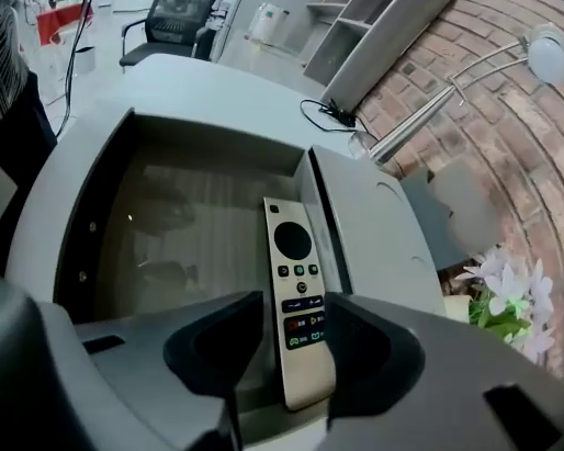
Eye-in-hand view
[request] Using depth, how far is the spot at pixel (237, 119) from the spot at pixel (196, 278) (inches)?
[reply] 8.5 inches.
[request] I'd like the distance from the camera to the spot at pixel (237, 119). Answer in inches.
[reply] 8.2 inches.
[request] What's the range from the camera to the spot at pixel (270, 354) (inches)?
[reply] 4.0 inches.
[request] Need the farther of the spot at pixel (317, 65) and the spot at pixel (324, 260) from the camera.
[reply] The spot at pixel (317, 65).
[request] Which is closer to the camera if you compare the spot at pixel (196, 278) and the spot at pixel (345, 169)?
[reply] The spot at pixel (196, 278).
[request] From this vantage point, how far off is the spot at pixel (258, 165) (inches)?
[reply] 6.9 inches.
